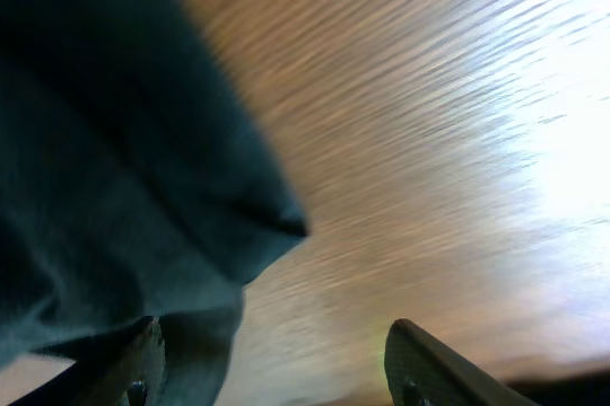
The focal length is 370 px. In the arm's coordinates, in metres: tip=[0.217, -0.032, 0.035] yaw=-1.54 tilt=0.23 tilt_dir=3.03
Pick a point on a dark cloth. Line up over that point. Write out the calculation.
Dark cloth: at (109, 210)
Spot straight below the gripper: (279, 224)
Error right in the picture ≈ -0.056 m
Error up in the picture ≈ 0.010 m
Picture right, in the arm's axes = (cos(yaw), sin(yaw)) = (cos(-1.54), sin(-1.54)) = (0.031, -1.000)
Picture up, in the arm's axes = (-sin(yaw), cos(yaw)) = (1.000, 0.031)
Move = error right * picture right + error up * picture up = -0.056 * (0.031, -1.000) + 0.010 * (1.000, 0.031) = (0.008, 0.056) m
Goal = tip + move = (0.217, -0.032) + (0.008, 0.056) = (0.225, 0.024) m
Length of the move = sqrt(0.008^2 + 0.056^2) = 0.057 m
Lined up before moving (within 0.02 m)? 0.057 >= 0.02, so no
